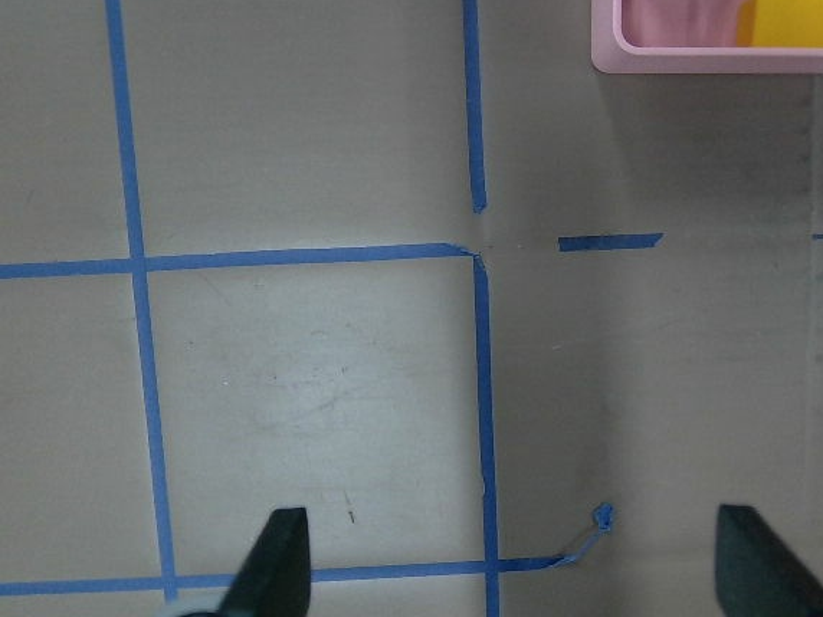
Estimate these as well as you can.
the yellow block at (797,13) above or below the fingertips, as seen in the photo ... above
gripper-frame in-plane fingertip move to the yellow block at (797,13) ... right 0.199 metres / up 0.193 metres
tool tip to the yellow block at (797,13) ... 0.403 metres
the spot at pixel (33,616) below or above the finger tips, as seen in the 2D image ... below
